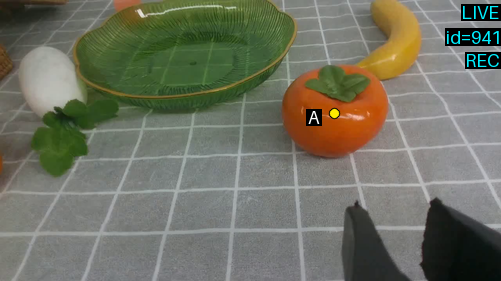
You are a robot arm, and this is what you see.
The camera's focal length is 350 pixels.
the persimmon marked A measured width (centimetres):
8
